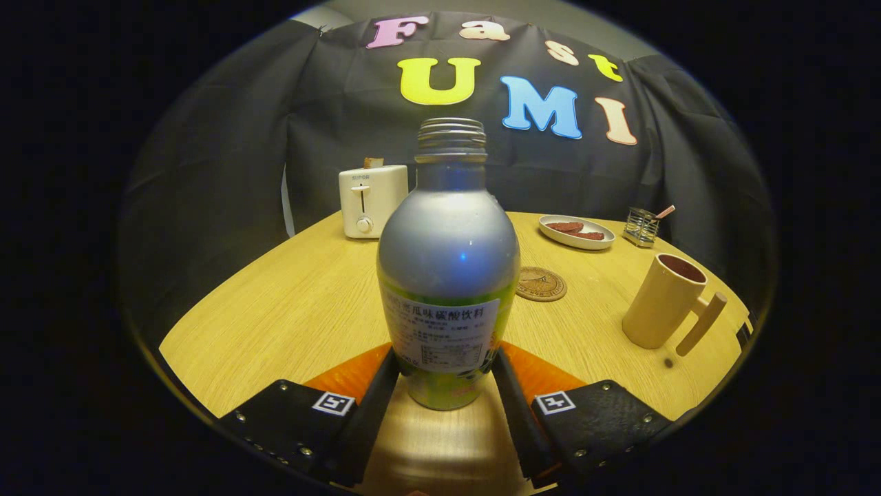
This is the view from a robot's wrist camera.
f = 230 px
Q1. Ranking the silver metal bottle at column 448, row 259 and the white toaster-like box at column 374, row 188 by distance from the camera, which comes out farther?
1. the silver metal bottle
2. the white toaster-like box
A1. 2

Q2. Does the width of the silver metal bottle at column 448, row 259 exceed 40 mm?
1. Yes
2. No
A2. 1

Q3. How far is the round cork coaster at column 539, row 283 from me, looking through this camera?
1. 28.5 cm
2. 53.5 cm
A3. 1

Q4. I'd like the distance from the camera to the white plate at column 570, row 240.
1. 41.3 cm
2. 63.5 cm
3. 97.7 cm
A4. 1

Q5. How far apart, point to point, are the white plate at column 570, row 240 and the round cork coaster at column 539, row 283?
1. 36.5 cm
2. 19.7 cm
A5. 2

